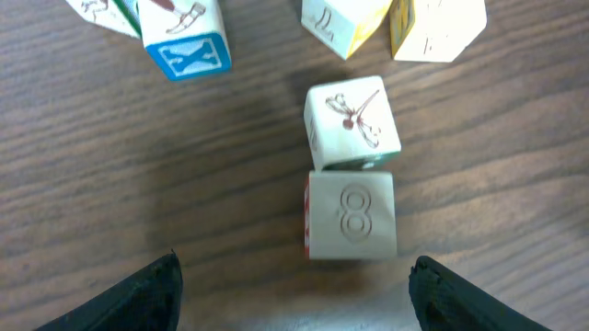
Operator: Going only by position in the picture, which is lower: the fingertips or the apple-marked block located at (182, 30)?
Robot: The fingertips are lower in the picture.
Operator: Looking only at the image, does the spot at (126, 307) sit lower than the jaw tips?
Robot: Yes.
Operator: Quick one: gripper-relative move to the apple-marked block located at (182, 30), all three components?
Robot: About 44 millimetres left, 69 millimetres up and 58 millimetres forward.
